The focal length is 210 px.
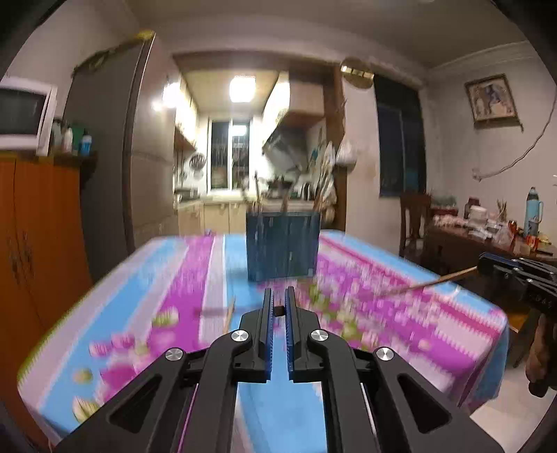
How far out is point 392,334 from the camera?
23.8 cm

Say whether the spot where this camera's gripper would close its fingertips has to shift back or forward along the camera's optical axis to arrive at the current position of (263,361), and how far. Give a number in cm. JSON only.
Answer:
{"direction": "back", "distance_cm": 6.0}

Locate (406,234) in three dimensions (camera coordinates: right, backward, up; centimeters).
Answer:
(127.3, -185.7, 3.0)

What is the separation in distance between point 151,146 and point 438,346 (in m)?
1.273

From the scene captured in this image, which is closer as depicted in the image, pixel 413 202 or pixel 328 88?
pixel 328 88

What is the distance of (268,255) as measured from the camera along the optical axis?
40.0cm

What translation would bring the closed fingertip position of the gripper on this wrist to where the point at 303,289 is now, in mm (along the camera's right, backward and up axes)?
(48, -255, -61)

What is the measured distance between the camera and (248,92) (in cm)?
246.8

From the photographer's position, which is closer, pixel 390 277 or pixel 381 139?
pixel 390 277

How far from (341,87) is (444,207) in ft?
4.881

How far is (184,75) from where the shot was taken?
5.805 ft

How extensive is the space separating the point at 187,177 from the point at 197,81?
5.526ft

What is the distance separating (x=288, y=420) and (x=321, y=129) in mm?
2237

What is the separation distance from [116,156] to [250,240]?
32.46 inches

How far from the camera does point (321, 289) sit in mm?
386

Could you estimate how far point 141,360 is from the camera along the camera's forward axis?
0.593 ft

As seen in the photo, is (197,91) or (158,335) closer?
(158,335)

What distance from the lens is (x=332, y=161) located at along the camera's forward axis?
163.9 centimetres

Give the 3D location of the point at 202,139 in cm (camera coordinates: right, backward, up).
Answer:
(-130.0, -325.9, 168.8)

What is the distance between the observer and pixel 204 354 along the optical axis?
7.0cm

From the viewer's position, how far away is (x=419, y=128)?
5.974 feet

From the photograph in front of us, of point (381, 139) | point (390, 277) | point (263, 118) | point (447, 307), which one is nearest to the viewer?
point (447, 307)

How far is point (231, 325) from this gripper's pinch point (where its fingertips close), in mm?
179

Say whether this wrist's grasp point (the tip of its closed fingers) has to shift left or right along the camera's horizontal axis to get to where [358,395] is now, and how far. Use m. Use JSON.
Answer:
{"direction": "right", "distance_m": 0.024}

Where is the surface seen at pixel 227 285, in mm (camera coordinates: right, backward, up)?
(-97, -397, -92)

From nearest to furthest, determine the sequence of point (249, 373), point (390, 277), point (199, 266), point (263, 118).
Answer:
1. point (249, 373)
2. point (390, 277)
3. point (199, 266)
4. point (263, 118)

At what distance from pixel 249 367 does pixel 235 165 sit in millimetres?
3855
